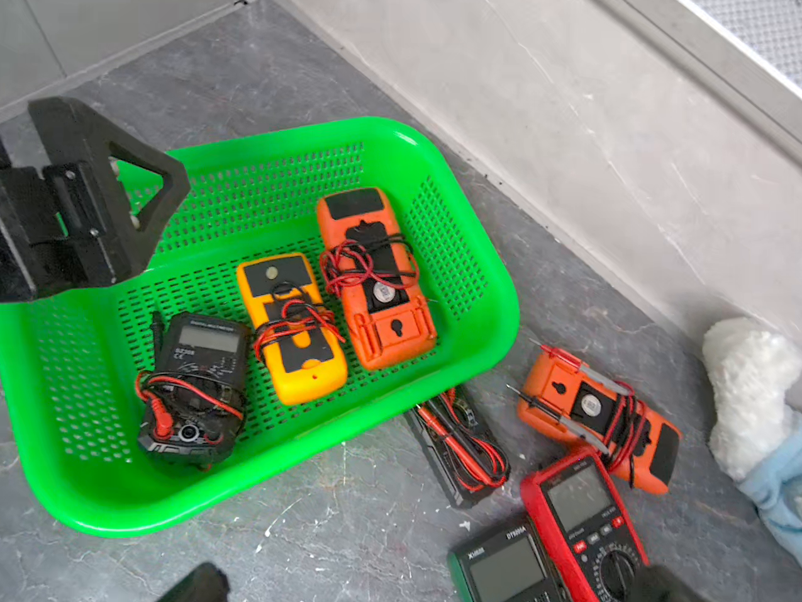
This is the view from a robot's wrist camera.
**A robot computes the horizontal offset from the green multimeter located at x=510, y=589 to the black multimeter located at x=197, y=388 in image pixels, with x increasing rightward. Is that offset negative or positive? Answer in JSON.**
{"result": "negative"}

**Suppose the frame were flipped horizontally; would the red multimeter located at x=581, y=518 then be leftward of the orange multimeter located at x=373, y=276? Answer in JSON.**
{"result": "yes"}

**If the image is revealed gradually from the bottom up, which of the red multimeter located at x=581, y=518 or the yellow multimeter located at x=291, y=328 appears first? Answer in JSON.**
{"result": "the red multimeter"}

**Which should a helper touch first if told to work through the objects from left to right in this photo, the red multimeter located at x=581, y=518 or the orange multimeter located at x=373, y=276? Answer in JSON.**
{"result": "the orange multimeter"}

